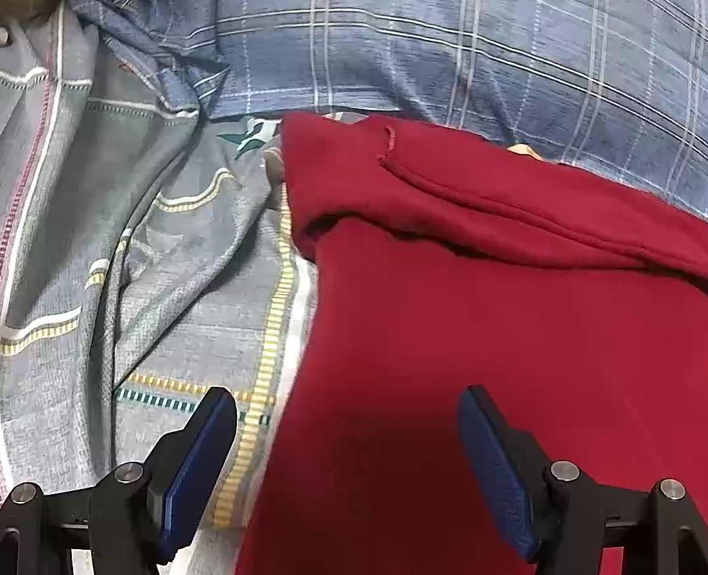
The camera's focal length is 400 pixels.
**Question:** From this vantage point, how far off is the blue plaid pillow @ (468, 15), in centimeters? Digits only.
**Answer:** 31.7

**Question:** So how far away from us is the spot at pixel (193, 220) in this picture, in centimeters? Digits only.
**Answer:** 24.1

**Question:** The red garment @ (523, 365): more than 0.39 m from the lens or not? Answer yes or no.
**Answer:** no

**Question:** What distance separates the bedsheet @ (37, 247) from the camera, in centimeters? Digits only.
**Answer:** 18.7

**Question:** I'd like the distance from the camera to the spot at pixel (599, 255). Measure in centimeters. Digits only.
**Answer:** 21.4

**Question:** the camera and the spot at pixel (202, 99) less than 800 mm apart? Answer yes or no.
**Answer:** yes

